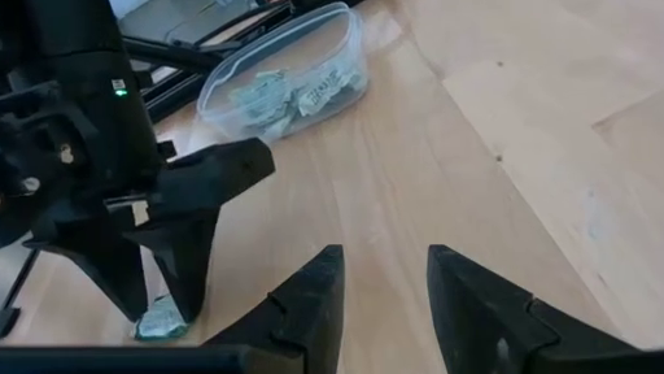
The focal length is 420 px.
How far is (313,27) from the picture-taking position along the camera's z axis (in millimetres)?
370

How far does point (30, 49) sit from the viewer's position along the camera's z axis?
19.1 centimetres

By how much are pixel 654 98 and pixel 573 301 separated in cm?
11.7

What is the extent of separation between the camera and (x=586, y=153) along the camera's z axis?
7.85 inches

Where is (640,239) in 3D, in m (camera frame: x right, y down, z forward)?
(0.122, 0.021, 0.163)

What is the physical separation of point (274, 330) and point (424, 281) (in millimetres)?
147

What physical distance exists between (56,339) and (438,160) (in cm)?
30.6

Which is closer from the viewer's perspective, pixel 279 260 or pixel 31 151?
pixel 31 151

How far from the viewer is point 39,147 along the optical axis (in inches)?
7.54

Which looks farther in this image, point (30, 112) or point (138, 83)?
point (138, 83)

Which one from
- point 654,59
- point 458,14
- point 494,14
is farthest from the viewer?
point 458,14

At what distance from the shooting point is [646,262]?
0.156 m

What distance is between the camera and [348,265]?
0.227 meters

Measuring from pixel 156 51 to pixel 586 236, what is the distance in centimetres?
45.1

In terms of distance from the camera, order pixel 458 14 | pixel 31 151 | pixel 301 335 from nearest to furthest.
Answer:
pixel 301 335 < pixel 31 151 < pixel 458 14

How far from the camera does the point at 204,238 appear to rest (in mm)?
234

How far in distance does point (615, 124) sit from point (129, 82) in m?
0.244

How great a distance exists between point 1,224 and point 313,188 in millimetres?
166

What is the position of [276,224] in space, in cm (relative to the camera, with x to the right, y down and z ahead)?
(-3.6, 2.5, 28.0)

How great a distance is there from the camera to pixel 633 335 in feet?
0.470

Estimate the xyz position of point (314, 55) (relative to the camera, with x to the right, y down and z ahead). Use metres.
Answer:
(-0.015, -0.114, 0.368)

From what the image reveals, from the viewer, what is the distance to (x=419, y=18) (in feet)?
1.216

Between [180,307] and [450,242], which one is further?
[180,307]
